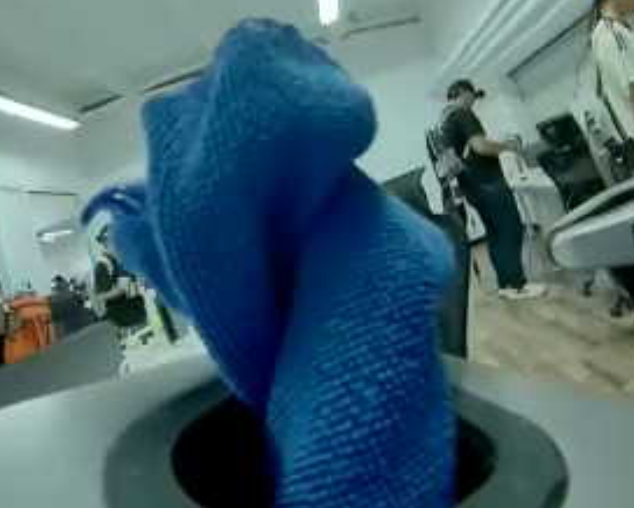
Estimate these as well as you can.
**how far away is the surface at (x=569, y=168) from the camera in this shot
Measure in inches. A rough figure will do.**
60

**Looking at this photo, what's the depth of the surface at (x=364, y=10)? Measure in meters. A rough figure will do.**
3.51

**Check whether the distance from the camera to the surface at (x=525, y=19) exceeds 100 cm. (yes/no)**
yes

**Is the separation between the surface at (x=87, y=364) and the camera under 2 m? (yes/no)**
yes

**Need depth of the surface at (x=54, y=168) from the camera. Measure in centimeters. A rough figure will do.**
339

